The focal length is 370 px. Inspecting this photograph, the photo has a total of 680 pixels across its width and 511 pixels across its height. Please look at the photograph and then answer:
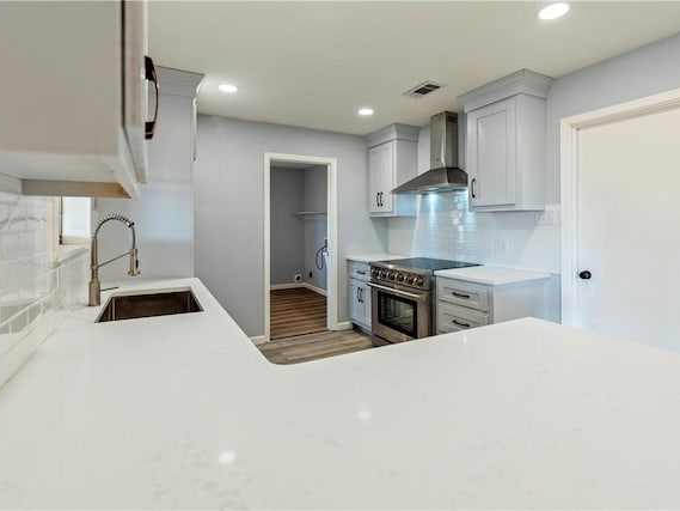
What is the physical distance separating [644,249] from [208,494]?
8.99ft

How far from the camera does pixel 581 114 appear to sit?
98.6 inches

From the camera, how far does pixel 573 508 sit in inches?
18.4

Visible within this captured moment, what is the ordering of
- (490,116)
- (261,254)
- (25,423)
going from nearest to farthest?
(25,423)
(490,116)
(261,254)

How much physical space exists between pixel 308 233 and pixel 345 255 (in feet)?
10.7

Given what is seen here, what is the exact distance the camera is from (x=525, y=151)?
2688mm

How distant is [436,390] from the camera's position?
80 centimetres

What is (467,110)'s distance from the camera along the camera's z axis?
121 inches

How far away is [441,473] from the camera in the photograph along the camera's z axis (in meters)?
0.53

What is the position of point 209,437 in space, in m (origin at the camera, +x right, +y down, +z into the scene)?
(-0.22, 0.31, 0.64)

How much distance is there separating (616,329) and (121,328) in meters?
2.87

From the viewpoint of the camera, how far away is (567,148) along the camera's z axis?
2.60m

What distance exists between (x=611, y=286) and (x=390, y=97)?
2233 mm

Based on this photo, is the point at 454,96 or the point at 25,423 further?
the point at 454,96

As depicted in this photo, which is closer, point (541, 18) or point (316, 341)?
point (541, 18)

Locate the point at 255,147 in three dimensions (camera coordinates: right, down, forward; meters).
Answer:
(-0.87, -1.11, 3.80)

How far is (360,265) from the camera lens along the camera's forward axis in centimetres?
415

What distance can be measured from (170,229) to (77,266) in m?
0.99

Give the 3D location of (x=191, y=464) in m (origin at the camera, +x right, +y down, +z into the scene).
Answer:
(-0.23, 0.32, 0.57)

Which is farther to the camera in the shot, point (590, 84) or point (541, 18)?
point (590, 84)

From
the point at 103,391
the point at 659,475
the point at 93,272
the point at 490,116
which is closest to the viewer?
the point at 659,475

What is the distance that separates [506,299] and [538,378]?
6.17 feet

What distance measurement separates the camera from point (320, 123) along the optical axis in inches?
154
